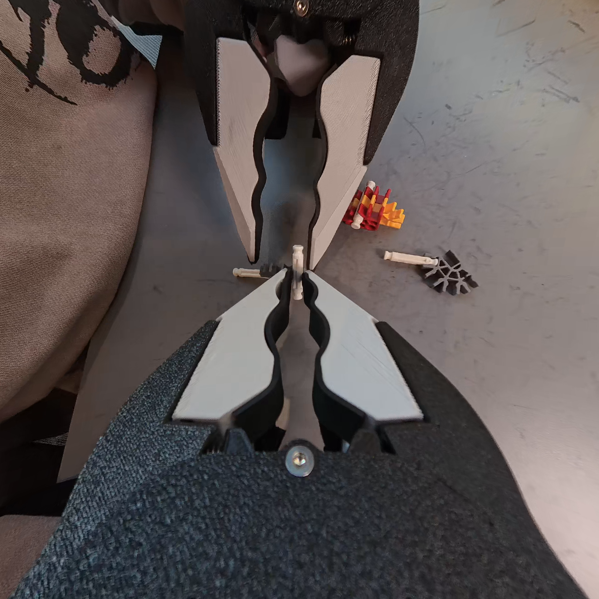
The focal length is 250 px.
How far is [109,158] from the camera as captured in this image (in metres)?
0.195

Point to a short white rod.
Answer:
(297, 269)

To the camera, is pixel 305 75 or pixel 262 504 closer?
pixel 262 504

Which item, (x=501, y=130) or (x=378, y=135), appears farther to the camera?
(x=501, y=130)

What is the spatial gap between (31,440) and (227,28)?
382 mm

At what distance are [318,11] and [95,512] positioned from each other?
169mm

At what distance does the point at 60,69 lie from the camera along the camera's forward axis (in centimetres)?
17.6

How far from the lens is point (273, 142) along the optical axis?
0.206 m

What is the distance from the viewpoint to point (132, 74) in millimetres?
214

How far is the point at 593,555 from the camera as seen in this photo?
0.418 ft

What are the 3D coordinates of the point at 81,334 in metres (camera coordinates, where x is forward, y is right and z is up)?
(0.189, -0.164, -0.026)

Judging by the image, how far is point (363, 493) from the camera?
0.155ft

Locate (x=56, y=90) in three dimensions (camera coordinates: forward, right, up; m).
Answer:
(0.175, -0.169, 0.145)

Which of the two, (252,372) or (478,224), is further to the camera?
(478,224)

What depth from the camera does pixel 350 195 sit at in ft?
0.442

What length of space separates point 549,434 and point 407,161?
192mm

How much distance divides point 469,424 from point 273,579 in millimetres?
54

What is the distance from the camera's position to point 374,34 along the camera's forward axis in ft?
0.343
